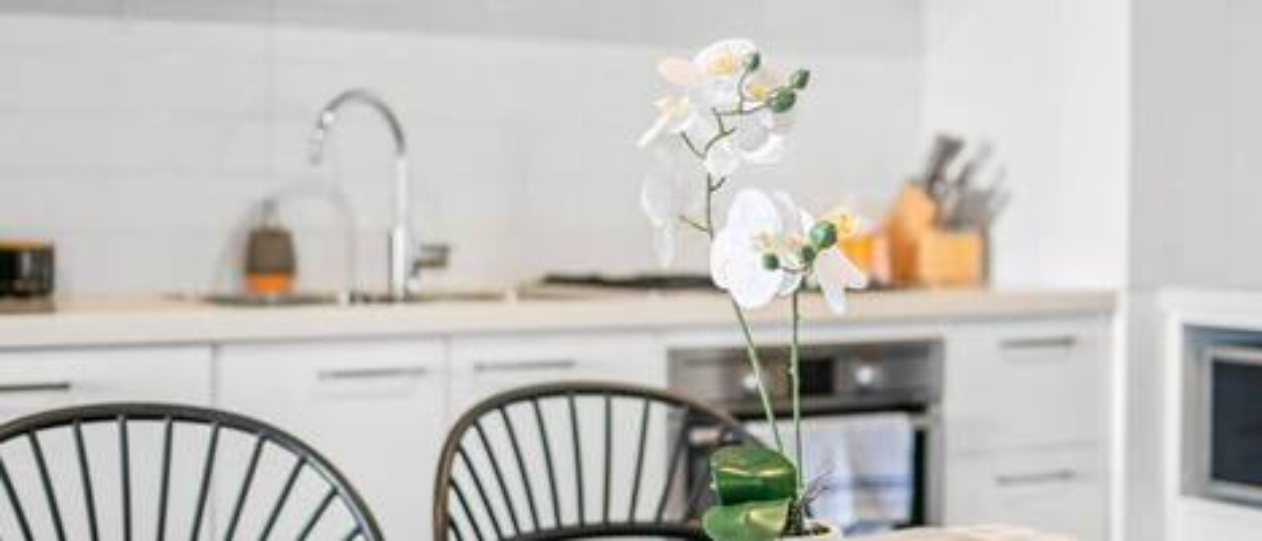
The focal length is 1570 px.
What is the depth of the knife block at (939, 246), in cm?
380.3
